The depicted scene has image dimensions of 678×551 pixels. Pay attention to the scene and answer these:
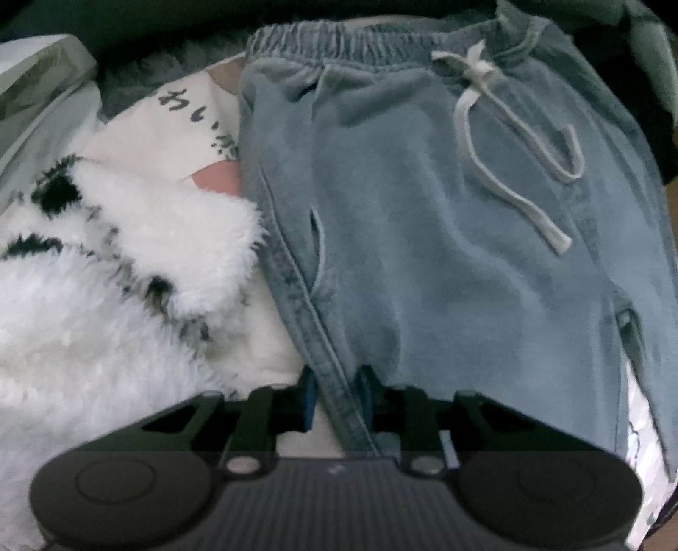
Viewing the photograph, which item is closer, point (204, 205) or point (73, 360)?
point (73, 360)

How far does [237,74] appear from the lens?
0.563 feet

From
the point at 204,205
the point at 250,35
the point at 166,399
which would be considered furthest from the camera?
the point at 250,35

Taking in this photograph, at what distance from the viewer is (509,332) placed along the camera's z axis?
18.0cm

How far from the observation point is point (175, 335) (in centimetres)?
10.8

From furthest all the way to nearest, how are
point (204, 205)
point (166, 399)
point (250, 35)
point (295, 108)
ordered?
1. point (250, 35)
2. point (295, 108)
3. point (204, 205)
4. point (166, 399)

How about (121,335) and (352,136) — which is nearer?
(121,335)

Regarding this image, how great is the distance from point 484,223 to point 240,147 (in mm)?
158

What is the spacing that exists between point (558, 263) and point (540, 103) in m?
0.18

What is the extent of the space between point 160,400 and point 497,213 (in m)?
0.22

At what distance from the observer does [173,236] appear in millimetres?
117

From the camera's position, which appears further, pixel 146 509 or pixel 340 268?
pixel 340 268

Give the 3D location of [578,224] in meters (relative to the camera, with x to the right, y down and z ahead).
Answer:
(0.208, -0.058, 0.206)

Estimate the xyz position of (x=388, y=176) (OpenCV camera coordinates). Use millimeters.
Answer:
(30, -67, 172)

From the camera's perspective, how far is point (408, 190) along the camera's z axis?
6.79 inches

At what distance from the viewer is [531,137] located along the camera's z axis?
0.674 feet

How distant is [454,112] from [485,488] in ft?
0.74

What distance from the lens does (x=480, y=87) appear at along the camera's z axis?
0.20 meters

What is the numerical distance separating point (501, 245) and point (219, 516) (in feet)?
0.69

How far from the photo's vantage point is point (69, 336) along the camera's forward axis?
0.236 ft

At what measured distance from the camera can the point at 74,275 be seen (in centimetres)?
7.7

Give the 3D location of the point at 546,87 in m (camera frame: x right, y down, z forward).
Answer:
(0.229, -0.222, 0.228)

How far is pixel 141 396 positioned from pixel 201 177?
0.12m
